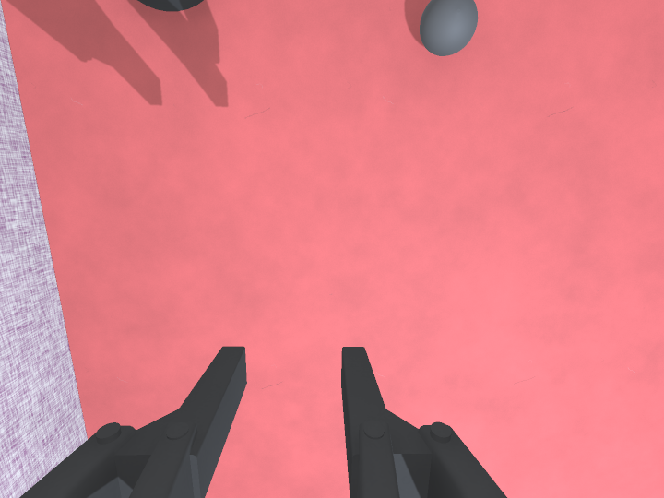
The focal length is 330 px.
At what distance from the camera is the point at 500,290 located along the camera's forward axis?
0.304 m

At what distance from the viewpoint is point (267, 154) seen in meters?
0.273

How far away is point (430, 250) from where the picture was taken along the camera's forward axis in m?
0.294

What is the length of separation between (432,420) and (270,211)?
26.2 cm

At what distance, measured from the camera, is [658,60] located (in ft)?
0.866

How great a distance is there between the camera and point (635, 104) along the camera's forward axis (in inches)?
10.67

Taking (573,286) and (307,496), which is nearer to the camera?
(573,286)

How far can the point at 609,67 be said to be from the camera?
0.867 ft

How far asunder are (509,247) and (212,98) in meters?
0.284

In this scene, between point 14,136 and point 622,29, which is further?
point 14,136

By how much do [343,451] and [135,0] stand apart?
437 mm

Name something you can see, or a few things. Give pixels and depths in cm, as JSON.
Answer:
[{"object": "ball", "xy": [447, 26], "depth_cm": 22.2}]

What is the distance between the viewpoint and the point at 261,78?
0.261m

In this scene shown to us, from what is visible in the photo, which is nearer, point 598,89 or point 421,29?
point 421,29

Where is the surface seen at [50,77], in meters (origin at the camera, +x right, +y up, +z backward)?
(-0.221, 0.134, -0.257)

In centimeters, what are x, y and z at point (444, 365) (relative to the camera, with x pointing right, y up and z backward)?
(10.9, -11.4, -31.9)

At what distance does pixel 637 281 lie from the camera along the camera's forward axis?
1.000 ft

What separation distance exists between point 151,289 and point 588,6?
16.86 inches
